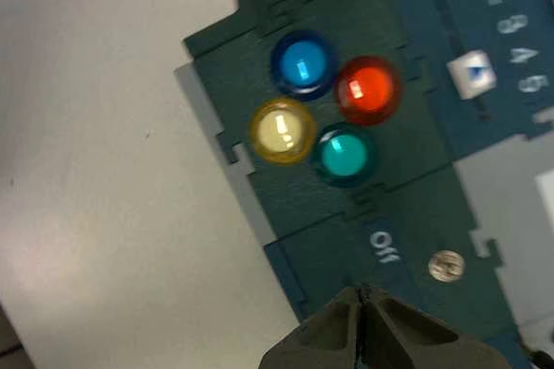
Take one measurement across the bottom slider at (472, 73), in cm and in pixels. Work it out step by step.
True span ≈ 1.9 cm
Edges: (463, 54), (481, 93)
Span in the image = √((481 - 463)² + (93 - 54)²) = 43 px
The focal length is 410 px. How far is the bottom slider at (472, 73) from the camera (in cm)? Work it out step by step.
Depth = focal length × true span / span in the image = 410 × 1.9 / 43 = 18.1 cm
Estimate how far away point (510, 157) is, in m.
0.204
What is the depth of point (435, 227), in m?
0.211
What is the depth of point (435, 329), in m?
0.097
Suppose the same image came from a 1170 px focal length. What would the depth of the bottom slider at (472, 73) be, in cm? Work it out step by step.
Depth = focal length × true span / span in the image = 1170 × 1.9 / 43 = 51.7 cm
